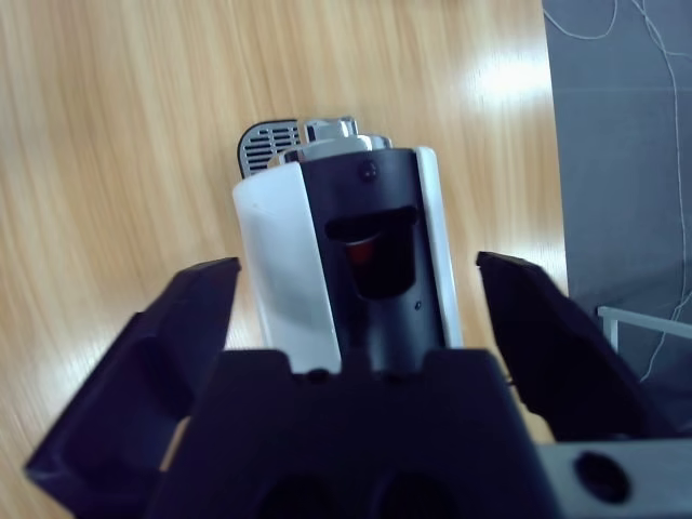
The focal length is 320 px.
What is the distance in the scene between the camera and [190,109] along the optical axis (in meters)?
0.290

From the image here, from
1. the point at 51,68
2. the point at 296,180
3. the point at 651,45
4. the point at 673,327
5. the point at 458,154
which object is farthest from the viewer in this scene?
the point at 651,45

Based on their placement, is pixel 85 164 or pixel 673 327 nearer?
pixel 85 164

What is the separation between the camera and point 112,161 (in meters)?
0.276

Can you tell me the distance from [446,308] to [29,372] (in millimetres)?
357

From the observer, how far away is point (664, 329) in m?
1.293

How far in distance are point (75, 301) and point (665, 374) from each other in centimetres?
264.4

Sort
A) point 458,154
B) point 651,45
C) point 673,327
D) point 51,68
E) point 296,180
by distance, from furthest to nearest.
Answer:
point 651,45 > point 673,327 > point 458,154 > point 51,68 > point 296,180

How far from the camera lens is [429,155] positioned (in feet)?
0.473

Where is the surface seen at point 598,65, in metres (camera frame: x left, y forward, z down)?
(-1.092, 1.406, -0.942)

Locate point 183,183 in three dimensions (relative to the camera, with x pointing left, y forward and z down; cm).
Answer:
(15.8, 29.5, -8.5)

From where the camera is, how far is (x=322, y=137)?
0.493 ft

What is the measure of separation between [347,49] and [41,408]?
0.447 metres

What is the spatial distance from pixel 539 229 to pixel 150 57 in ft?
1.547

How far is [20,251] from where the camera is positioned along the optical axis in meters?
0.261

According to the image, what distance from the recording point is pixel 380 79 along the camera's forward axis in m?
0.341

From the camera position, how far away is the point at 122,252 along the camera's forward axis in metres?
0.286

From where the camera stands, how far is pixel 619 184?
151.8 cm

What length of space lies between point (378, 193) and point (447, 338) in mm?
75

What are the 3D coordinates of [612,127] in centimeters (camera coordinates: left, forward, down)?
(-119.5, 146.8, -68.9)

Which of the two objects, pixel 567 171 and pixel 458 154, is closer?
pixel 458 154

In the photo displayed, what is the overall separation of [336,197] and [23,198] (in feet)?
0.986

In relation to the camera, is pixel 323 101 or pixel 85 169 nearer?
pixel 85 169
